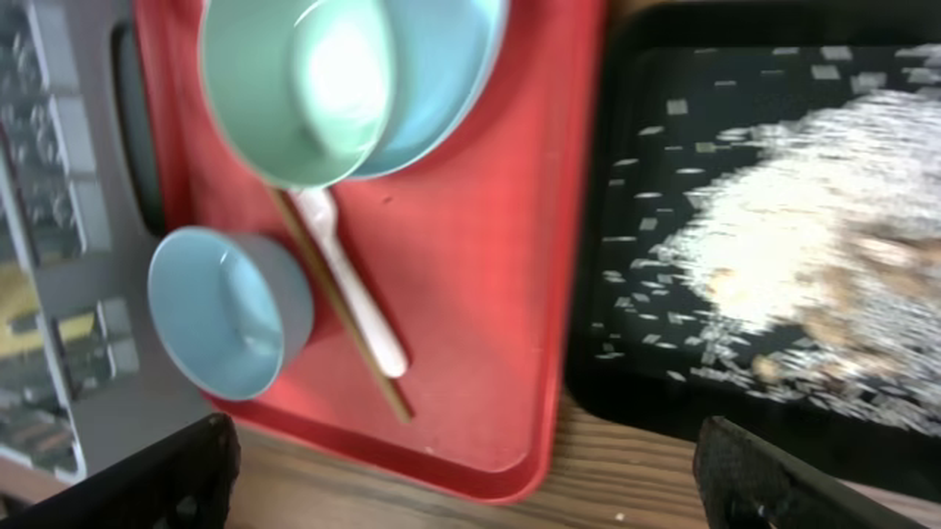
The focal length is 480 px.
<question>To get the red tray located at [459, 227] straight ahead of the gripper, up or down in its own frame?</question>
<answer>down</answer>
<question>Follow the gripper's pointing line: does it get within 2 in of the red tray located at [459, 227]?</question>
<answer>yes</answer>
